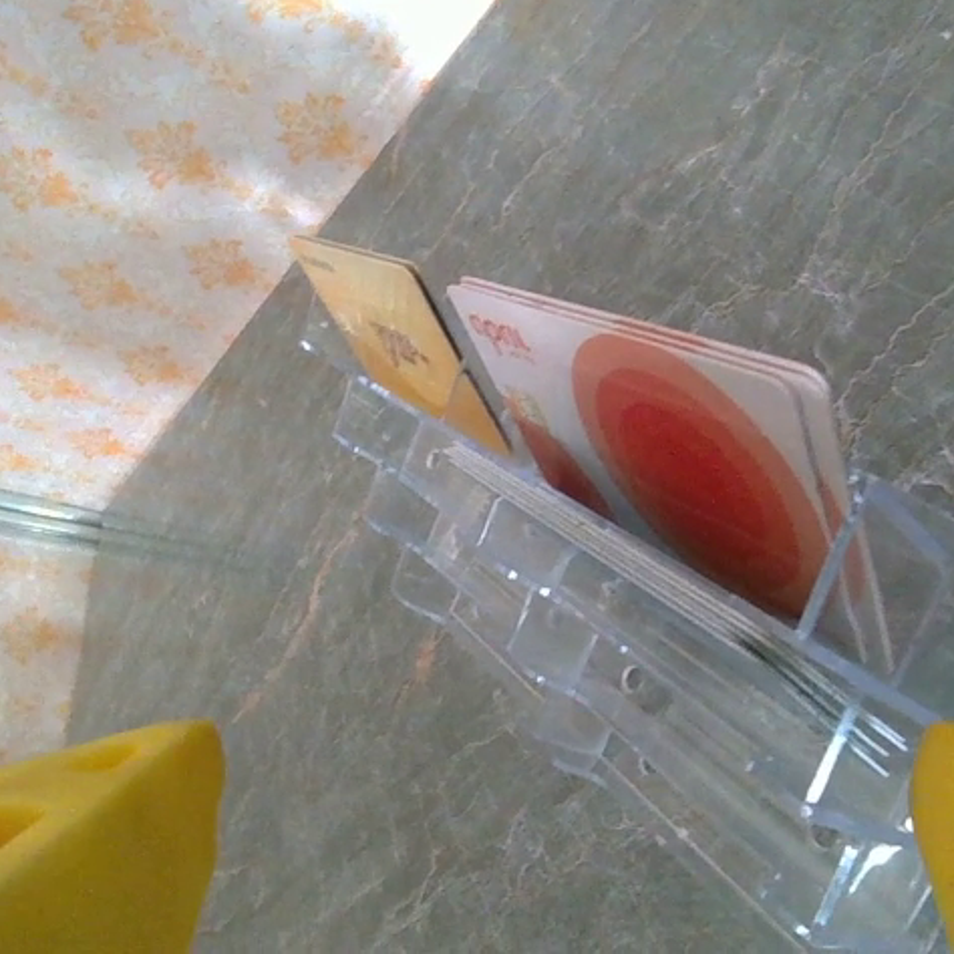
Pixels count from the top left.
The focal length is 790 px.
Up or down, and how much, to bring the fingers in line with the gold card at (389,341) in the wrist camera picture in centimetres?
1.1 centimetres up
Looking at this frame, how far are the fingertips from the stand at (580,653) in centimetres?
16.3 centimetres
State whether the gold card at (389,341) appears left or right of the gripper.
left
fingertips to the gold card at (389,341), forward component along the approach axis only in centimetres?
13.3 centimetres
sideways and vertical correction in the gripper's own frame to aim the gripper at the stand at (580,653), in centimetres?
0.4 centimetres right, 9.4 centimetres down
